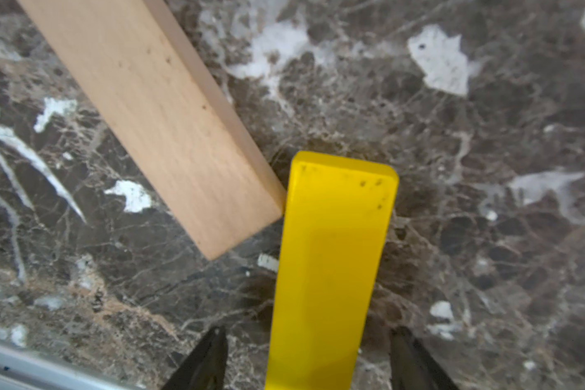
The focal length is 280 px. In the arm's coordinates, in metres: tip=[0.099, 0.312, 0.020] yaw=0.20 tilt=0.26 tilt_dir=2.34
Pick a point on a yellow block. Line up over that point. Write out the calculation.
Yellow block: at (331, 279)
Where the gripper would land: (308, 343)
Error right in the image ~ 0.007 m
Error up in the image ~ 0.025 m
Image right, in the arm's axes = (cos(yaw), sin(yaw)) = (cos(0.20), sin(0.20)) = (0.980, 0.199)
Image up, in the arm's axes = (-sin(yaw), cos(yaw)) = (-0.199, 0.980)
Move = error right * image right + error up * image up = 0.007 * (0.980, 0.199) + 0.025 * (-0.199, 0.980) = (0.002, 0.026) m
New position = tip + move = (0.099, 0.312) + (0.002, 0.026) = (0.101, 0.338) m
Distance to move = sqrt(0.002**2 + 0.026**2) = 0.026 m
Lined up to begin with (within 0.02 m)? 0.026 >= 0.02, so no
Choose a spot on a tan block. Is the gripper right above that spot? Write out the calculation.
Tan block: at (140, 94)
Where the gripper would land: (308, 343)
Error right in the image ~ -0.047 m
Error up in the image ~ 0.076 m
Image right, in the arm's axes = (cos(yaw), sin(yaw)) = (cos(0.20), sin(0.20)) = (0.980, 0.199)
Image up, in the arm's axes = (-sin(yaw), cos(yaw)) = (-0.199, 0.980)
Move = error right * image right + error up * image up = -0.047 * (0.980, 0.199) + 0.076 * (-0.199, 0.980) = (-0.061, 0.065) m
New position = tip + move = (0.099, 0.312) + (-0.061, 0.065) = (0.038, 0.377) m
Distance to move = sqrt((-0.061)**2 + 0.065**2) = 0.089 m
Lined up (within 0.02 m)? 0.089 >= 0.02, so no
